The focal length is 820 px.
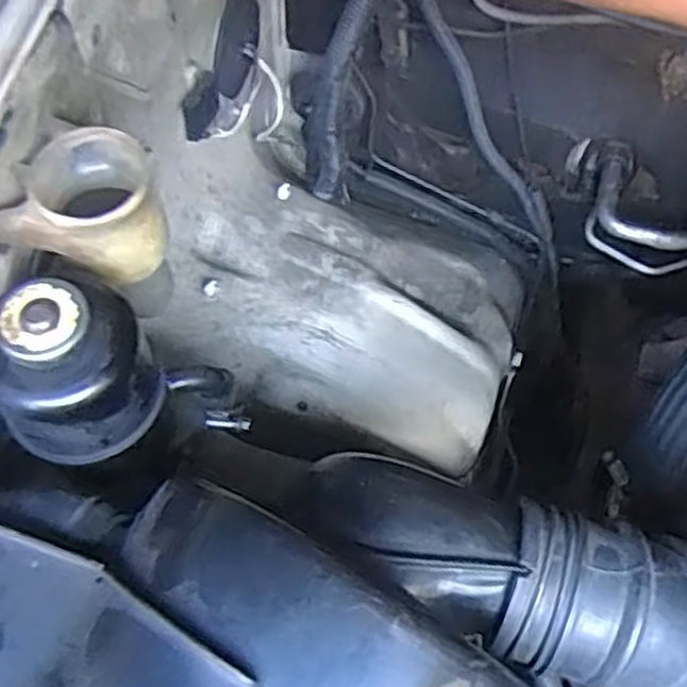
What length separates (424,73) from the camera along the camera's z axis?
0.676 meters

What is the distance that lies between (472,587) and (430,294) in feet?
1.178

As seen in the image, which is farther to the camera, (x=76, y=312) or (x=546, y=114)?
(x=546, y=114)

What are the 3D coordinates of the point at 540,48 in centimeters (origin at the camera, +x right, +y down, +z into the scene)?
(14.2, -21.3, 60.1)

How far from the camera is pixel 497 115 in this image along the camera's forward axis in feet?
2.202

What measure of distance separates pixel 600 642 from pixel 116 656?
204 millimetres

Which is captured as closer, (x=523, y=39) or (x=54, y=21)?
(x=54, y=21)

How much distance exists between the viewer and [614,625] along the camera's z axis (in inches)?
14.02

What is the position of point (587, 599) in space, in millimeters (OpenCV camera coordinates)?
(107, 112, 359)

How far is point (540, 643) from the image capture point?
360 mm

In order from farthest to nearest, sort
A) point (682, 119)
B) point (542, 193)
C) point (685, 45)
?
point (542, 193) > point (682, 119) > point (685, 45)

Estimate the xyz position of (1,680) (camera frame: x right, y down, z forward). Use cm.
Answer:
(-13.2, 13.0, 31.2)

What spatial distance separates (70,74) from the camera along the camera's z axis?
407 mm

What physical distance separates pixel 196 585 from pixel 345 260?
1.247ft

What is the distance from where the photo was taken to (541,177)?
2.385 feet

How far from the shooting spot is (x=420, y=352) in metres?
0.632

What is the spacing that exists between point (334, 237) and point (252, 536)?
0.391 m

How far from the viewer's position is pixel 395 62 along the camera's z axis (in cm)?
65.8

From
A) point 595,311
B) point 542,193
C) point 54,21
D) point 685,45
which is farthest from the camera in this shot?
point 595,311

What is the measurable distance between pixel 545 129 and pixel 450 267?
5.45 inches

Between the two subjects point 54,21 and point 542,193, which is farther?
point 542,193

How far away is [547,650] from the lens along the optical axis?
0.361 metres

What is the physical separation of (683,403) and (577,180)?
0.989ft
